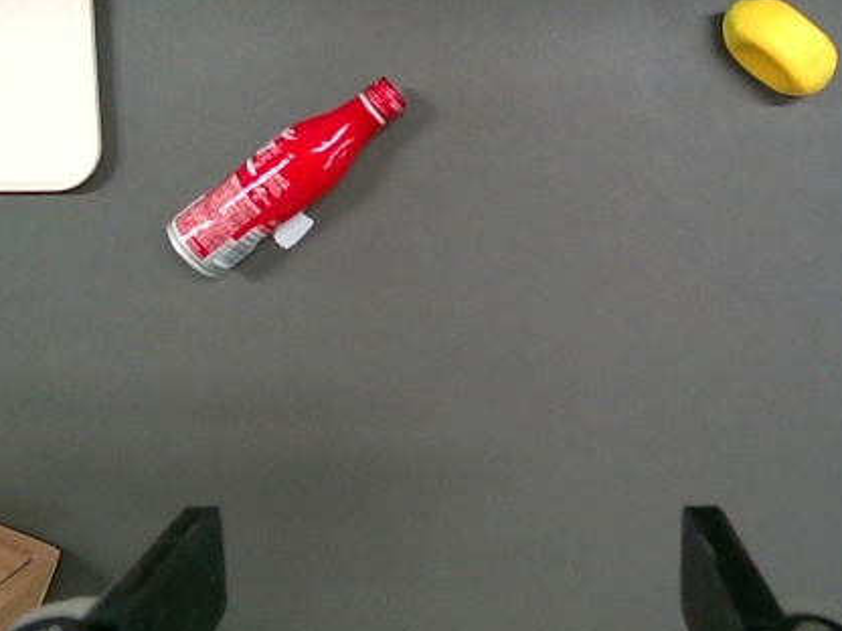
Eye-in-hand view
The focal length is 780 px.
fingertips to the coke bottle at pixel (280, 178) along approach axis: 38.8 centimeters
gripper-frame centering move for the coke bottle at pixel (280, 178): 13.8 centimeters left, then 5.5 centimeters up
